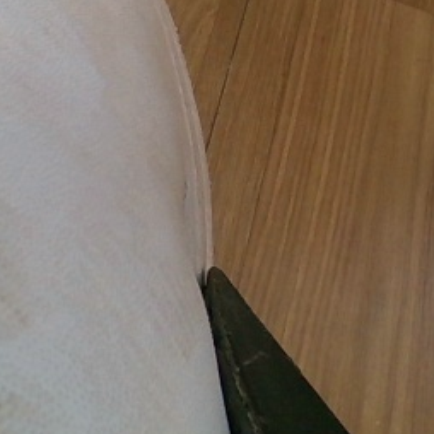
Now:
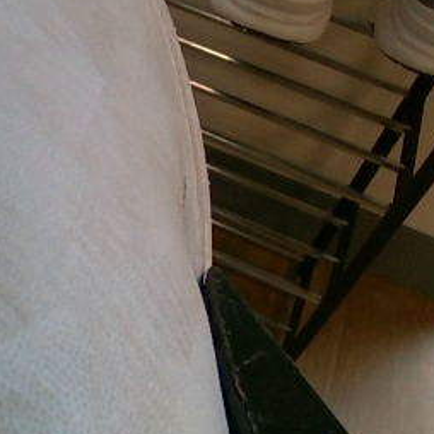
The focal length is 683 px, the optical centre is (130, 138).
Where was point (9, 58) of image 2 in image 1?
moved
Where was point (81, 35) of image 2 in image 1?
moved
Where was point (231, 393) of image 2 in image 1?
on the gripper
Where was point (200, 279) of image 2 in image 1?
on the gripper
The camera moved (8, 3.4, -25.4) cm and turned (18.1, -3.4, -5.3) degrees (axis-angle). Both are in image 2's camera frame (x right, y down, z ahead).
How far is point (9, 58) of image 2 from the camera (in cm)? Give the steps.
Match in image 1: it moved, so can't triangulate
Estimated depth ~ 6.8 cm
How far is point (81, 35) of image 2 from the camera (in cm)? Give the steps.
Match in image 1: it moved, so can't triangulate
Estimated depth ~ 7.7 cm
